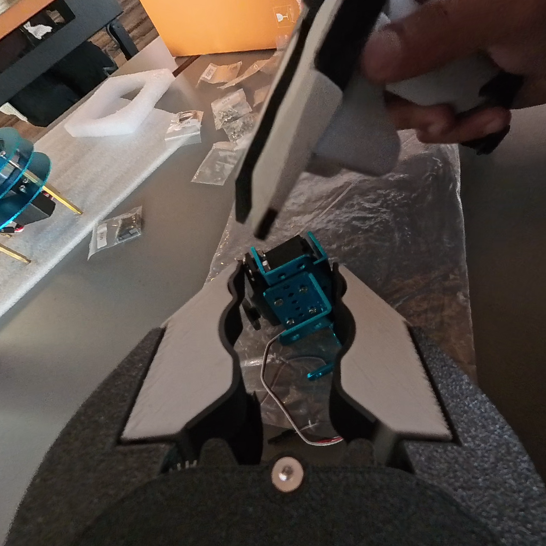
The z-distance from the camera to the small servo assembly seen at (290, 294) is 13.6 centimeters.
The z-distance from the camera to the foam sheet seen at (66, 211) is 33.5 centimeters.
The z-distance from the camera to the orange box seen at (218, 2) is 36.7 centimeters.
